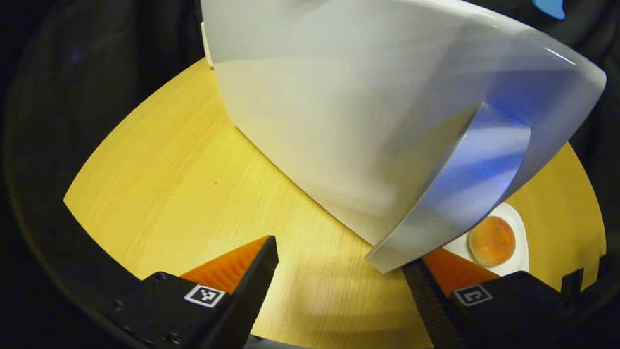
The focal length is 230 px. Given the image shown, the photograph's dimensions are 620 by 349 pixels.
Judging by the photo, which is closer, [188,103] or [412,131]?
[412,131]

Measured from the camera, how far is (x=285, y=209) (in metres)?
0.258

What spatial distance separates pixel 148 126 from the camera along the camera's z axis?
1.177ft

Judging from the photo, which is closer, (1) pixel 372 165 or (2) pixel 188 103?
(1) pixel 372 165

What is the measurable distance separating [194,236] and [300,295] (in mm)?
142

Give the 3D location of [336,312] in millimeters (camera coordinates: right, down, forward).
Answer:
(20, 157, 183)

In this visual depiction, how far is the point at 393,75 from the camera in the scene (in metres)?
0.075

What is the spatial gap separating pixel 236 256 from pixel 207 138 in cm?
27.1

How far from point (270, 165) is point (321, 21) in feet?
0.765

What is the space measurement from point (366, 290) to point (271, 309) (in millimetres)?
97

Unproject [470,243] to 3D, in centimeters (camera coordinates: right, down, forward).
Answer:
(17.9, 9.9, 20.1)

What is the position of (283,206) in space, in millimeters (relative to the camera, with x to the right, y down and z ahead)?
(-31, 43, 261)

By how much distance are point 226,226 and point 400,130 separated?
0.741ft

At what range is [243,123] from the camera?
0.889 ft

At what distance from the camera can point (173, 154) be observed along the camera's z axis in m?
0.315

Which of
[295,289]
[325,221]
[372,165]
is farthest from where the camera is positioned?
[325,221]

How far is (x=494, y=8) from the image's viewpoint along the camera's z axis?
27.7 cm

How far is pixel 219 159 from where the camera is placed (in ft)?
1.007

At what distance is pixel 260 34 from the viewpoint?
124 millimetres

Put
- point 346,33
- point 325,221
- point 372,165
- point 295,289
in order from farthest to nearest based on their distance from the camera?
point 325,221 > point 295,289 > point 372,165 > point 346,33

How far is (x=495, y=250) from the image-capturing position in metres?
0.180

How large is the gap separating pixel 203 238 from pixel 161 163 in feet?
0.541

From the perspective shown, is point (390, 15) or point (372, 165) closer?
point (390, 15)
